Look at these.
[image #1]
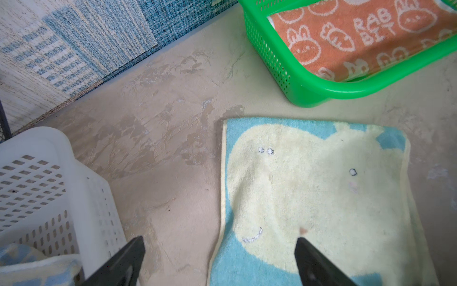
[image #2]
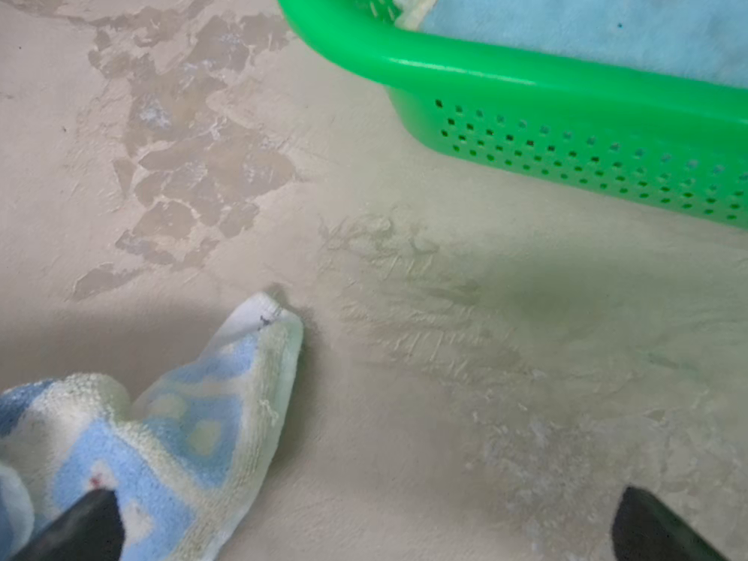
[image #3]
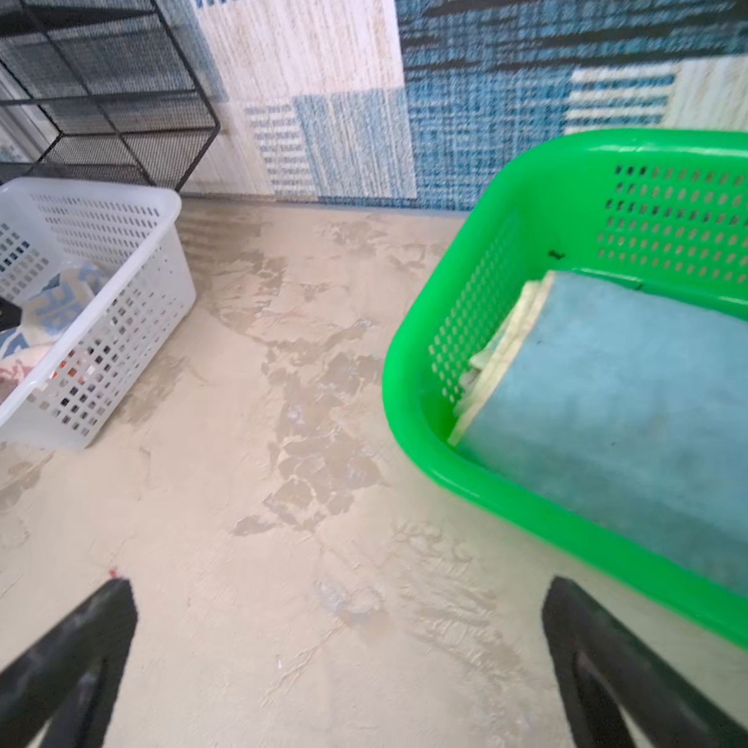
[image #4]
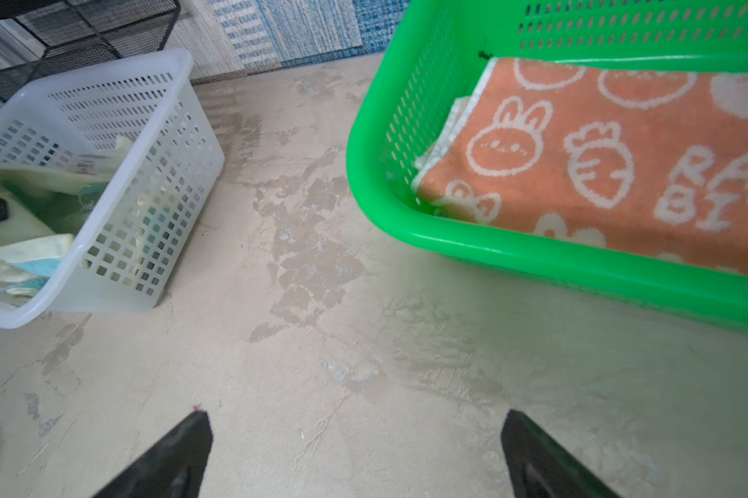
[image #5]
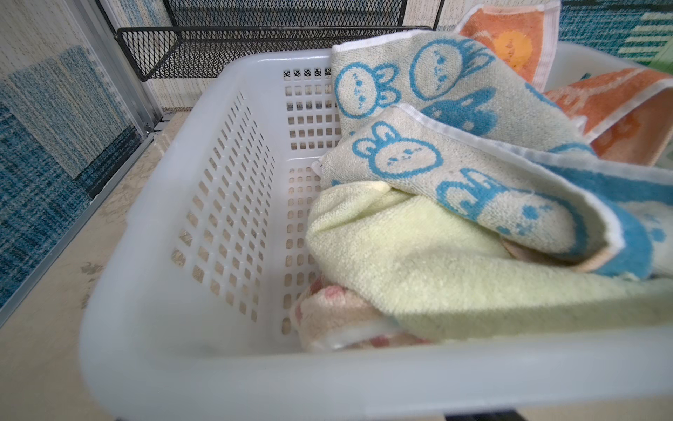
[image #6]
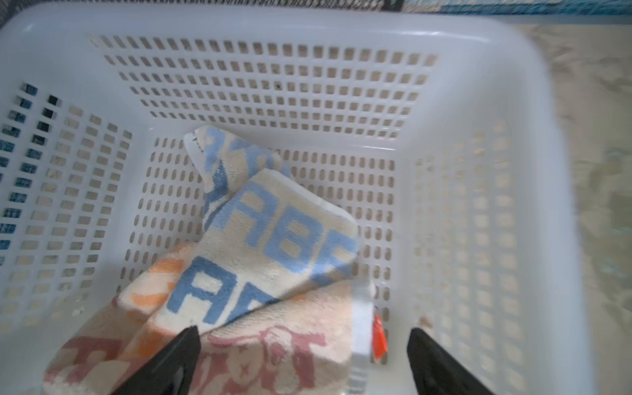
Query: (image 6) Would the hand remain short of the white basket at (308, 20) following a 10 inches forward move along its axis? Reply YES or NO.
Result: NO
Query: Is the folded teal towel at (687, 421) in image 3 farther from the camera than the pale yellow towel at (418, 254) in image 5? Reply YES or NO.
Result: YES
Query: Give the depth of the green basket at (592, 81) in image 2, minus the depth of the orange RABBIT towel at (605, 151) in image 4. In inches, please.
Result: -2.9
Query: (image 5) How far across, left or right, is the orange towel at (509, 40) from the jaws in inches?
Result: right: 7.3
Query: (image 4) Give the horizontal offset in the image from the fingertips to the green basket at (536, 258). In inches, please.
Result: right: 2.9
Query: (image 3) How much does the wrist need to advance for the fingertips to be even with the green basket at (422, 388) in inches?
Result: 6.0
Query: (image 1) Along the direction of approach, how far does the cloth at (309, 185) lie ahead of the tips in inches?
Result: 4.4
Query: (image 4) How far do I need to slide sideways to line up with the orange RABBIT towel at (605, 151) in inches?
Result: right: 6.4
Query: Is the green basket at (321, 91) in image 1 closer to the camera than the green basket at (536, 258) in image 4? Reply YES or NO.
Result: NO
